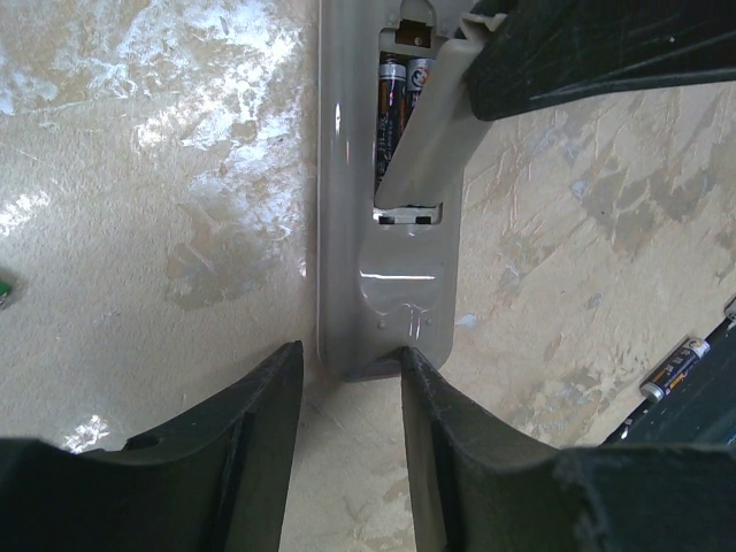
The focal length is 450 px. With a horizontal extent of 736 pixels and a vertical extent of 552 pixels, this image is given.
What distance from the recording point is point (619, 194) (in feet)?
0.661

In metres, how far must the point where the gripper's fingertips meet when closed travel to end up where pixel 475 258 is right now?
0.066

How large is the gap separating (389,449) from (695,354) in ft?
0.574

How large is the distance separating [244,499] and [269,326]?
0.261ft

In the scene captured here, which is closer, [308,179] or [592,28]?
[592,28]

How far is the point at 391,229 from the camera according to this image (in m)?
0.140

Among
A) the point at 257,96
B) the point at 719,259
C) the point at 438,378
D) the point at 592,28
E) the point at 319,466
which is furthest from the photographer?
the point at 719,259

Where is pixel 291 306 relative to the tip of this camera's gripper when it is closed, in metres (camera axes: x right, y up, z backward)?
(-0.021, 0.015, -0.006)

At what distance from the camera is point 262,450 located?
0.090 m

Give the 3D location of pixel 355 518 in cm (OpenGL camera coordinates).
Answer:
(-0.8, -9.6, -17.9)

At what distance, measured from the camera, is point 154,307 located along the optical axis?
13.9cm

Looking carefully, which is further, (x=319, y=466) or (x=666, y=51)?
(x=319, y=466)

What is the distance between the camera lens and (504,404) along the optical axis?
0.198m

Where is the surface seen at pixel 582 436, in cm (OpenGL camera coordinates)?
(10.2, -7.8, -22.0)

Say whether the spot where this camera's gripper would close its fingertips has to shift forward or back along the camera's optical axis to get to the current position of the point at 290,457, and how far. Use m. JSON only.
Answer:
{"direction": "back", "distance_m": 0.027}

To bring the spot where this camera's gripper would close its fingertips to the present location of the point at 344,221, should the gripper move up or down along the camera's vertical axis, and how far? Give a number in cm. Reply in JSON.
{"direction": "up", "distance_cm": 4.2}

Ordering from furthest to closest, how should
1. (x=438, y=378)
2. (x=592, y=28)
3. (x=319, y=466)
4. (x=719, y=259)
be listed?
1. (x=719, y=259)
2. (x=319, y=466)
3. (x=438, y=378)
4. (x=592, y=28)

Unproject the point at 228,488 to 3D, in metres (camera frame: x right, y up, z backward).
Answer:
(-0.023, -0.032, -0.069)

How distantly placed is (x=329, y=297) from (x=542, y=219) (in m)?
0.100

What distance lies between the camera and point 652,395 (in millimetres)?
228

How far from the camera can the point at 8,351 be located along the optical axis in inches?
4.97

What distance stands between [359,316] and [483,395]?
0.081 m

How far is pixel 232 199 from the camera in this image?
0.141 meters

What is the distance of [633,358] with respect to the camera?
22.4 cm

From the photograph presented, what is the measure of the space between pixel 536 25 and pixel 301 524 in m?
0.177

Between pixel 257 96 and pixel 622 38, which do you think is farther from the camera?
pixel 257 96

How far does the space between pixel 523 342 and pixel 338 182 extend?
0.112 metres
